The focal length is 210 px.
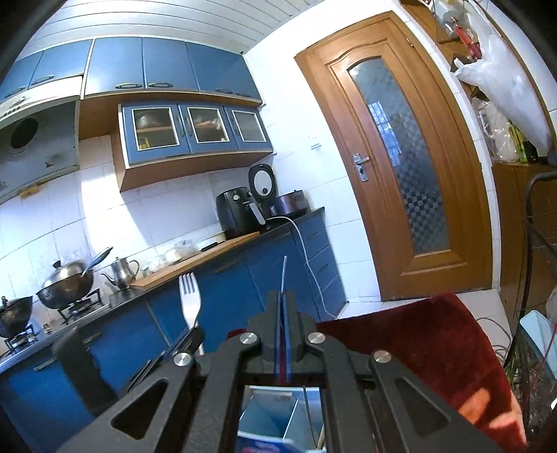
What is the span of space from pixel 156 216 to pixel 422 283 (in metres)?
1.736

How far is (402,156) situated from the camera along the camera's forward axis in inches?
40.68

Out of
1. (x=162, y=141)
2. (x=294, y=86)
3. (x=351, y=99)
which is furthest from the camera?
(x=294, y=86)

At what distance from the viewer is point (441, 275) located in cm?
106.3

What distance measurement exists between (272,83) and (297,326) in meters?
1.795

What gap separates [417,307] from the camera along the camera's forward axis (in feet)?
1.197

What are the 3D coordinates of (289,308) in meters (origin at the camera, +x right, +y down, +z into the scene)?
(0.005, 0.033, 0.105)

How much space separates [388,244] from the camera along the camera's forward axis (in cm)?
126.0

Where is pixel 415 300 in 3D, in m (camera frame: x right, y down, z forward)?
(0.931, 0.398, 1.203)

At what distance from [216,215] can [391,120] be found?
1308mm

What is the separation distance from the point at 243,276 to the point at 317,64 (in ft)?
4.725

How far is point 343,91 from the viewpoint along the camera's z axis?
1.076 metres

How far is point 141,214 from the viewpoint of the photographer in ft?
3.479

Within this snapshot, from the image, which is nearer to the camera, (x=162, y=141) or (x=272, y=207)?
(x=162, y=141)

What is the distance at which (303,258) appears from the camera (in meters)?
1.266

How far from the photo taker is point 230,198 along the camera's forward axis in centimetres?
119.0

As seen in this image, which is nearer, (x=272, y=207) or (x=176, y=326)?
(x=176, y=326)
